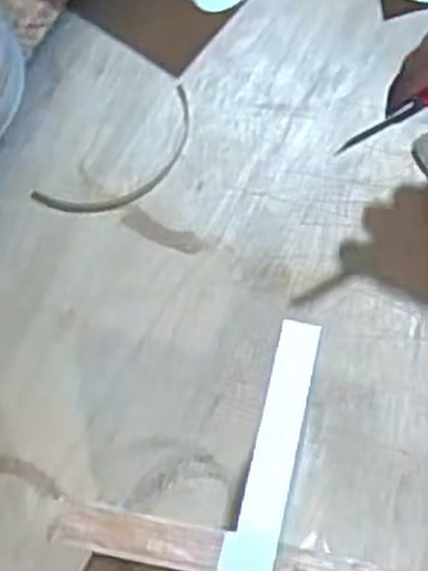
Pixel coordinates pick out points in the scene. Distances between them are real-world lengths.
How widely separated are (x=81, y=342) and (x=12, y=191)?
119mm

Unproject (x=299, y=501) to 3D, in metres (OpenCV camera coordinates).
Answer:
(0.051, 0.123, 0.519)

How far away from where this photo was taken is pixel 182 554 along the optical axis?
1.293 ft

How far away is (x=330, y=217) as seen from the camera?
0.58 metres

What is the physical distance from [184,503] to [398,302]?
0.18 meters

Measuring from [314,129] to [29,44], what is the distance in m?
0.23

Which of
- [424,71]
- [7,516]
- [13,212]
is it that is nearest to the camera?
[424,71]

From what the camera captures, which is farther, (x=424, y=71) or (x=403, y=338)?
(x=403, y=338)

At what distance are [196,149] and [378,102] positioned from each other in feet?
0.45

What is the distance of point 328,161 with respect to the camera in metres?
0.58

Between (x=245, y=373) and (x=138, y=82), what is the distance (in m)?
0.23

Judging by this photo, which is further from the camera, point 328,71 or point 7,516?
point 328,71

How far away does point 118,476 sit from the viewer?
0.54m

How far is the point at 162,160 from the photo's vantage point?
2.003ft

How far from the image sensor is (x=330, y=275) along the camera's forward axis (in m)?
0.56

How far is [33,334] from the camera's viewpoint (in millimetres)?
574

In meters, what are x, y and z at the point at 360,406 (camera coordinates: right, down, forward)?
(0.090, 0.074, 0.537)

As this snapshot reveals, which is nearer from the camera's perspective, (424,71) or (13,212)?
(424,71)

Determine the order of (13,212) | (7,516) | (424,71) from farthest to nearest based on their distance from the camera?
(13,212) > (7,516) > (424,71)

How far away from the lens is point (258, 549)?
0.39 m

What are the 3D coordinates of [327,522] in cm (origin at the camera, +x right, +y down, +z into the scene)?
(6.6, 13.4, 51.4)

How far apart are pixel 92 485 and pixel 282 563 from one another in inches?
6.98

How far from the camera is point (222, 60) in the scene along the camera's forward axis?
2.045 feet
